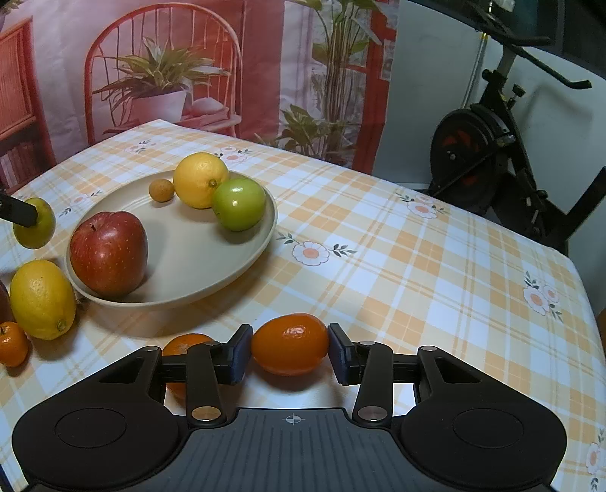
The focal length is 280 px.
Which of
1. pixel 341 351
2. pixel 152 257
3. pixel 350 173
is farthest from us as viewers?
pixel 350 173

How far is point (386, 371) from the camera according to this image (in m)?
0.077

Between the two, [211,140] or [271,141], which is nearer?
[211,140]

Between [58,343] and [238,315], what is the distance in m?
0.147

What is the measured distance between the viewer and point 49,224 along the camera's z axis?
0.177 metres

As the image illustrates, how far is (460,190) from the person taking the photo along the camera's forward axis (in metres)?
1.058

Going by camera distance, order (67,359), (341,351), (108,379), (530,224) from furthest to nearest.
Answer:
(530,224)
(67,359)
(341,351)
(108,379)

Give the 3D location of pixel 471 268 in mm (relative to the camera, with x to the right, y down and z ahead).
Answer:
(176, 4, 233)

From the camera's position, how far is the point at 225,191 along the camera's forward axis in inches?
8.94

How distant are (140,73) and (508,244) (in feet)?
2.627

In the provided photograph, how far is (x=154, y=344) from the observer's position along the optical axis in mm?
167

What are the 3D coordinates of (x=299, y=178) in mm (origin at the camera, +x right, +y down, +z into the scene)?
(11, -109, 344)

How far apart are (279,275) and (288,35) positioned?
70.8 centimetres

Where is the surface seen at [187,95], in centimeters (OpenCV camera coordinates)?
(-25.9, -42.9, 59.0)

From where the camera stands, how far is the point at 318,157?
2.843 feet

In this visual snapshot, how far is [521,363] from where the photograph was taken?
0.156m

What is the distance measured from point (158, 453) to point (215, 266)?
0.599ft

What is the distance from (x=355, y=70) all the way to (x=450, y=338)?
2.733 feet

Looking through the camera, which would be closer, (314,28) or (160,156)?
(160,156)

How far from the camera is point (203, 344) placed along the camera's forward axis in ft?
0.319

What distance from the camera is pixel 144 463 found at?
0.124 ft

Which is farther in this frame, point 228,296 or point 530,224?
point 530,224

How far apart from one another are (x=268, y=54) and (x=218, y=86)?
0.160 meters
